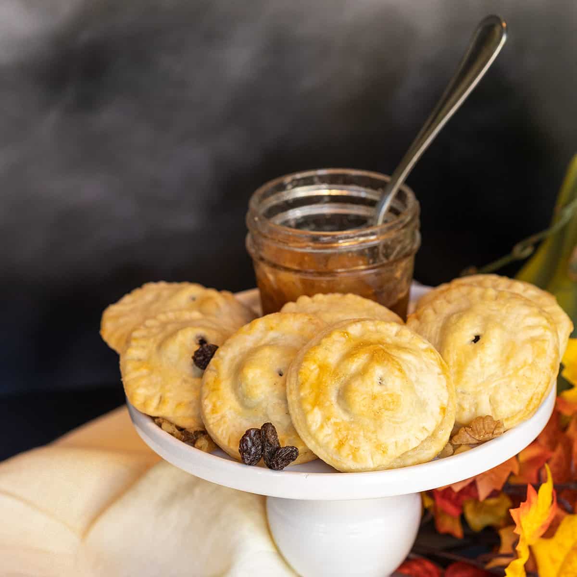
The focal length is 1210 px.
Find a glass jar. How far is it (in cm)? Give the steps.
Pixel: (331, 237)
Endpoints: (250, 231), (419, 244)
Apparent size = sqrt((419 - 250)^2 + (244 - 231)^2) = 169 px
Physical size ≈ 7.7 cm
Distance from the camera = focal length * physical size / apparent size = 1210 * 7.7 / 169 = 55.1 cm
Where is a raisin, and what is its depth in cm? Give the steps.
Pixel: (269, 442)
Endpoints: (269, 423), (269, 468)
Apparent size = 468 - 423 = 45 px
Physical size ≈ 1.7 cm
Distance from the camera = focal length * physical size / apparent size = 1210 * 1.7 / 45 = 45.7 cm
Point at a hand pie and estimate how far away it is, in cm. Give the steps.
Pixel: (371, 396)
Endpoints: (289, 374), (454, 419)
Apparent size = sqrt((454 - 289)^2 + (419 - 374)^2) = 171 px
Physical size ≈ 6.3 cm
Distance from the camera = focal length * physical size / apparent size = 1210 * 6.3 / 171 = 44.6 cm
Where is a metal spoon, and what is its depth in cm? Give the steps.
Pixel: (449, 102)
Endpoints: (374, 221), (501, 19)
Apparent size = sqrt((501 - 374)^2 + (221 - 19)^2) = 239 px
Physical size ≈ 10.9 cm
Distance from the camera = focal length * physical size / apparent size = 1210 * 10.9 / 239 = 55.2 cm
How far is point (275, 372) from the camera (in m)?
0.467
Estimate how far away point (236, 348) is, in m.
0.480
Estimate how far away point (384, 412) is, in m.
0.443
